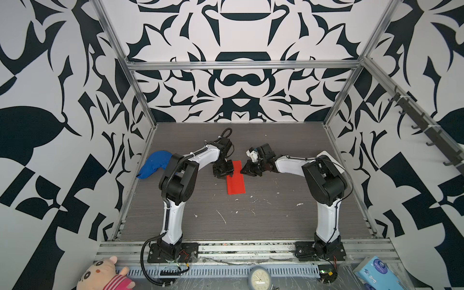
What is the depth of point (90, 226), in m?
0.728
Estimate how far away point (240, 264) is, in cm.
73.0
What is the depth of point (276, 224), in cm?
83.9
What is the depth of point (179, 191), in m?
0.536
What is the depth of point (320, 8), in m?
0.780
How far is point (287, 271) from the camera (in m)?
0.715
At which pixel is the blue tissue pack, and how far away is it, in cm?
(373, 273), 66.4 cm
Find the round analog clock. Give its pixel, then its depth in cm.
(259, 277), 66.3 cm
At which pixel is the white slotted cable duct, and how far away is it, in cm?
(207, 270), 71.5 cm
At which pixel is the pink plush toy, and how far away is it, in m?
(104, 274), 0.643 m
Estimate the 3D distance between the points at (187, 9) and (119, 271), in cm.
109.6
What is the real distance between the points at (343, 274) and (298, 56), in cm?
98.5
